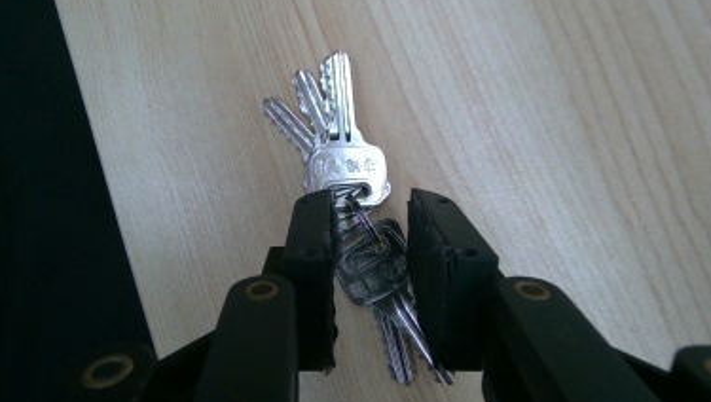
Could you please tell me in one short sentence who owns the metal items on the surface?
I can't tell from the photo who owns them.
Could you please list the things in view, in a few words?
Metal keys, black gripper, wooden surface
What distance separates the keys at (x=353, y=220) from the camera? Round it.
13 centimetres or so.
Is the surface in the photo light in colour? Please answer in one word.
Yes
